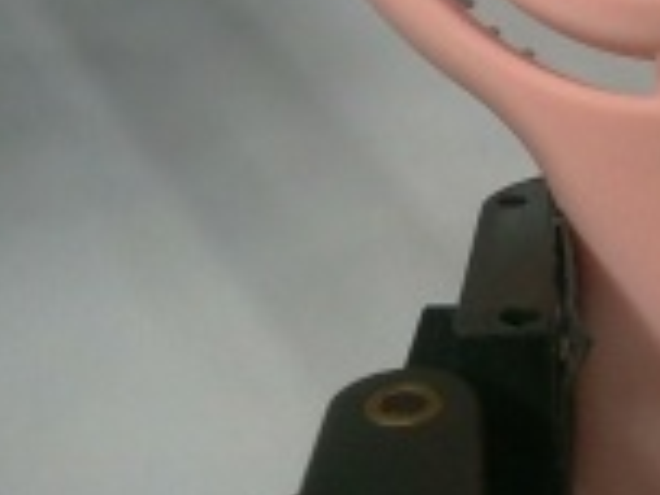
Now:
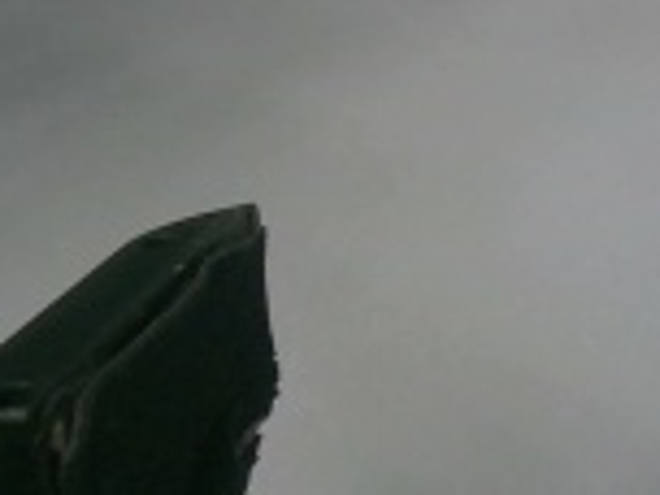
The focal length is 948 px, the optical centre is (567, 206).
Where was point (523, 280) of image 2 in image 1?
out of view
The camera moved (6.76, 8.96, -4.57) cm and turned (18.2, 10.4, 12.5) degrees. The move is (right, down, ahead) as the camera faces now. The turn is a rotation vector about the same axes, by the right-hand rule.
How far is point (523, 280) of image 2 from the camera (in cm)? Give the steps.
In image 1: out of view, so can't triangulate
Depth ~ 20.7 cm
